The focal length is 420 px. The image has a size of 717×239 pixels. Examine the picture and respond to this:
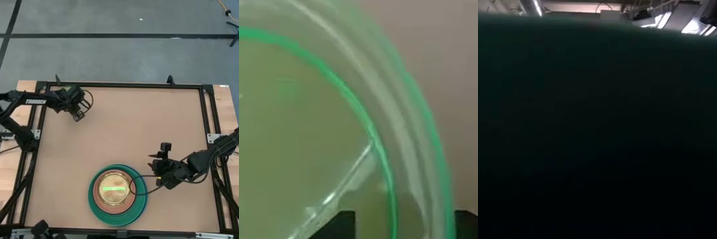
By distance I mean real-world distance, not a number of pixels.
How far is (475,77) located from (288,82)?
0.055 meters

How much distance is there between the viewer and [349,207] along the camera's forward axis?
0.388ft

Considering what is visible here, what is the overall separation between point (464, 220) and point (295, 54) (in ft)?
0.227

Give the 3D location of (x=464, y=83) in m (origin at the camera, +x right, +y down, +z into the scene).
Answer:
(0.028, -0.009, 0.111)

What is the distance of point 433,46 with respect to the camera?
0.377 ft

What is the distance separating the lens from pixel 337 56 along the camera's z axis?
0.403 feet

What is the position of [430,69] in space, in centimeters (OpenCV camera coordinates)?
(2.0, -1.3, 11.5)

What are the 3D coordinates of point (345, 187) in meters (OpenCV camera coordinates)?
(-0.004, 0.020, 0.119)

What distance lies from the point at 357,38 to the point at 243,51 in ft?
0.125

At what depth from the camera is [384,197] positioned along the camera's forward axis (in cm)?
11.6

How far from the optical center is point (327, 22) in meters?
0.124

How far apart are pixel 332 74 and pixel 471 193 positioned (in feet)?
0.170

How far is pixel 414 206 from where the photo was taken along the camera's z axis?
113mm

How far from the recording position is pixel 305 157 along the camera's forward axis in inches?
4.87

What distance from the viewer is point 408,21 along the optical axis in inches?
4.65

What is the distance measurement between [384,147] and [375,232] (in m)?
0.024

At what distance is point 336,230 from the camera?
3.50 inches
